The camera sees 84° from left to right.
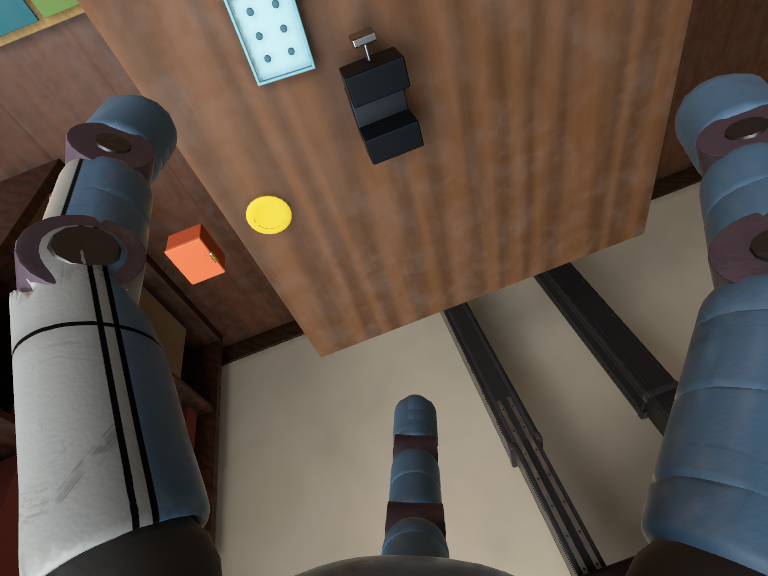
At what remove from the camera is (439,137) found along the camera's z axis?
525mm

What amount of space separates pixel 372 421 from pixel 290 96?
1.16 metres

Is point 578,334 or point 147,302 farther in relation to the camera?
point 147,302

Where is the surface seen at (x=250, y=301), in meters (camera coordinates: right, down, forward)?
(-0.529, 0.054, 1.696)

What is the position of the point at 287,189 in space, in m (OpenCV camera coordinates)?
(-0.118, -0.120, 0.522)

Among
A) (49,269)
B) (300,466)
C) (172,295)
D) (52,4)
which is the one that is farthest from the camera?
(172,295)

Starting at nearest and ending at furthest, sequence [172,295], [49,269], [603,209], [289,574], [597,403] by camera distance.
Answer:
[49,269] < [603,209] < [289,574] < [597,403] < [172,295]

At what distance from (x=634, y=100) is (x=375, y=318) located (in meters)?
0.48

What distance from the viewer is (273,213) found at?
53.4cm

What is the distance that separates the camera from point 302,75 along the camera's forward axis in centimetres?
44.1

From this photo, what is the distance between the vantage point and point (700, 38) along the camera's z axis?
1.41 meters

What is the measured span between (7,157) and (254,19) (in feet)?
3.88

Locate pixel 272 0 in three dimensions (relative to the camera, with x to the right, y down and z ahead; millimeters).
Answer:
(-101, -259, 386)

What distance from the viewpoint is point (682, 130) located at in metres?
0.10

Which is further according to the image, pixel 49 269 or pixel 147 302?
pixel 147 302

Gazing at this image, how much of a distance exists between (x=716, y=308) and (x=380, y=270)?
588mm

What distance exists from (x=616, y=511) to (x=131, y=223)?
1306mm

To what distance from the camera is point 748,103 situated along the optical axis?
3.37 inches

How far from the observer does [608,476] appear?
1.13m

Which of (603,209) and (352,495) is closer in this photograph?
(603,209)

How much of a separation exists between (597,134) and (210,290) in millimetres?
1416

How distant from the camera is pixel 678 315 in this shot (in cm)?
137.4

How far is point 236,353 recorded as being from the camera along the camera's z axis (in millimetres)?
1782
